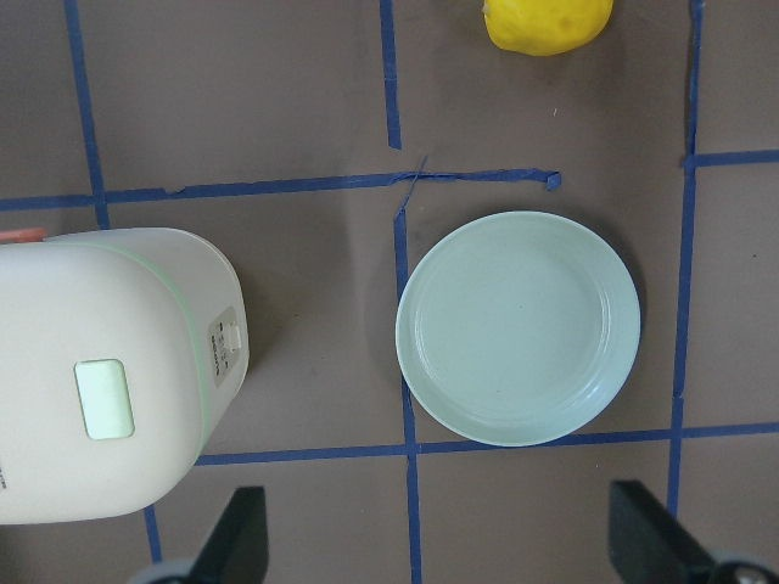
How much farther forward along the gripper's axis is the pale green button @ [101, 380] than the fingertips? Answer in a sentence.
The remaining forward travel before the fingers are even with the pale green button @ [101, 380] is 14.0 cm.
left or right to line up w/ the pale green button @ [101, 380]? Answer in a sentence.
Relative to my fingers, the pale green button @ [101, 380] is on my left.
